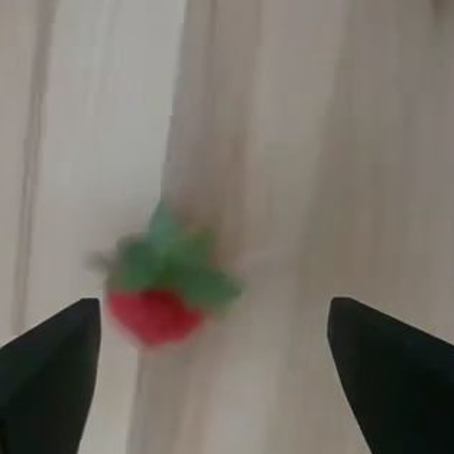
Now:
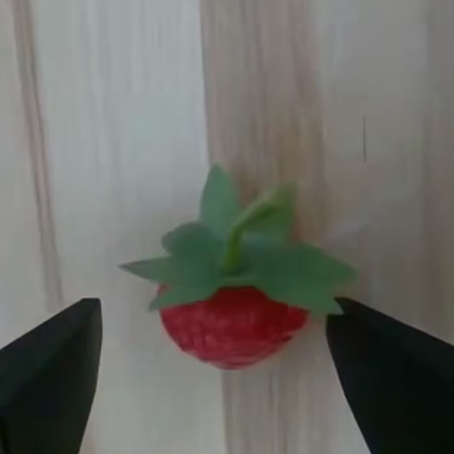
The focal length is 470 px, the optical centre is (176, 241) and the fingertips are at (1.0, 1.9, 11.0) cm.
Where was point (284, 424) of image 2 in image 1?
[180, 393]
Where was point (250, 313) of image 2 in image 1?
[171, 308]
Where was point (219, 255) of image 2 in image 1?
[155, 263]
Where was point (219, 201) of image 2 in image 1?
[161, 228]
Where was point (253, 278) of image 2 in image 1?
[176, 284]
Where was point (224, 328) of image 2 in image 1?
[150, 316]
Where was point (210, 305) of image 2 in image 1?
[144, 298]
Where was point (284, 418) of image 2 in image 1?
[181, 389]
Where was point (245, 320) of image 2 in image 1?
[166, 313]
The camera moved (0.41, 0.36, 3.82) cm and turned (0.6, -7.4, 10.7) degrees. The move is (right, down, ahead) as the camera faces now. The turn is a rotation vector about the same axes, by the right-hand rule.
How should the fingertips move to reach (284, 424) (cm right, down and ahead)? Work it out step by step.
In image 1: (180, 393)
Lens distortion: small
With the camera's turn undone = (180, 393) rotated by (-0.6, 7.4, -10.7) degrees = (270, 391)
Disparity in y = 391 - 424 = -33 px
Pixels from centre = 391 - 241 = 150 px
Depth = (focal length · move down - pixels from centre · move ahead) / disparity = (470 · 0.36 - 150 · 3.82) / (-33) = (169.2 - 573) / (-33) = -403.8 / (-33) = 12.2 cm
Right of the camera = (x - centre x) · depth / focal length = (284 - 176) · 12.2 / 470 = 2.8 cm
Down from the camera = (y - centre y) · depth / focal length = (424 - 241) · 12.2 / 470 = 4.8 cm
Offset = (right, down, depth) - fingertips = (2.8, 4.8, 12.2) - (1.0, 1.9, 11.0) = (1.8, 2.9, 1.2) cm
Would the fingertips close on that exact spot? no
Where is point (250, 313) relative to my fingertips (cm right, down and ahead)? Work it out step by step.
In image 1: (171, 308)
Lens distortion: small
With the camera's turn undone = (171, 308) rotated by (-0.6, 7.4, -10.7) degrees = (245, 308)
Disparity in x = 245 - 250 = -5 px, too small to triangulate
Depth by eye ≈ 10.2 cm
Right of the camera = (x - centre x) · depth / focal length = (250 - 176) · 10.2 / 470 = 1.6 cm
Down from the camera = (y - centre y) · depth / focal length = (313 - 241) · 10.2 / 470 = 1.6 cm
Offset = (right, down, depth) - fingertips = (1.6, 1.6, 10.2) - (1.0, 1.9, 11.0) = (0.6, -0.3, -0.8) cm
Would the fingertips close on that exact spot? yes
